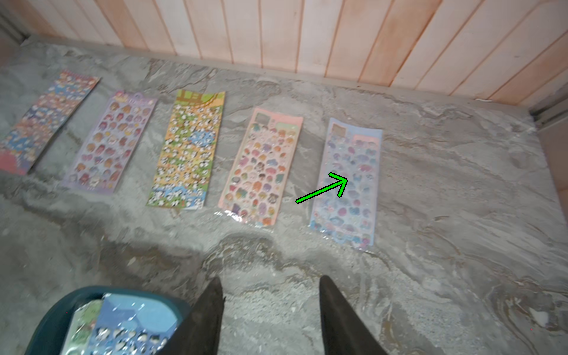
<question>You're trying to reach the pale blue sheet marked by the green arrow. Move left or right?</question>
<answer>right</answer>
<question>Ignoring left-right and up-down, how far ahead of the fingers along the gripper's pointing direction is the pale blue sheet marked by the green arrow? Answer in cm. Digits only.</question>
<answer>22</answer>
